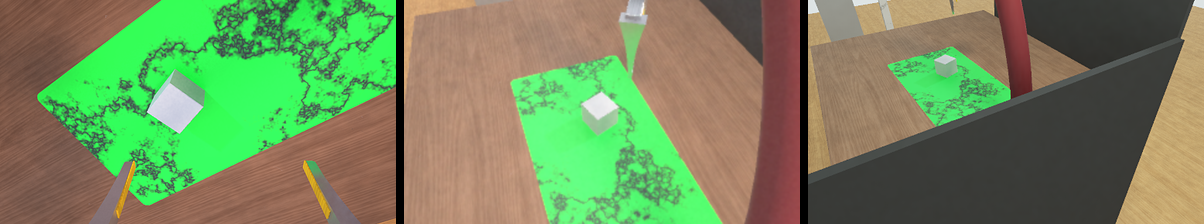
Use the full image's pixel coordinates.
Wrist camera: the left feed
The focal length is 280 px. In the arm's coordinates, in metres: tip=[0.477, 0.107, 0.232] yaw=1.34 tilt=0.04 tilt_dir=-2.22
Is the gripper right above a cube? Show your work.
Cube: at (177, 102)
Spot straight below the gripper: (217, 49)
Error right in the picture: about -0.050 m
Error up in the picture: about -0.054 m
Picture right, in the arm's axes = (cos(yaw), sin(yaw)) = (cos(1.34), sin(1.34)) = (0.229, 0.973)
Picture up, in the arm's axes = (-sin(yaw), cos(yaw)) = (-0.973, 0.229)
Move = error right * picture right + error up * picture up = -0.050 * (0.229, 0.973) + (-0.054) * (-0.973, 0.229) = (0.041, -0.061) m
Target = tip + move = (0.477, 0.107) + (0.041, -0.061) = (0.518, 0.046) m
Distance to move = sqrt(0.041^2 + (-0.061)^2) = 0.073 m
Lined up (within 0.02 m)? 0.073 >= 0.02, so no
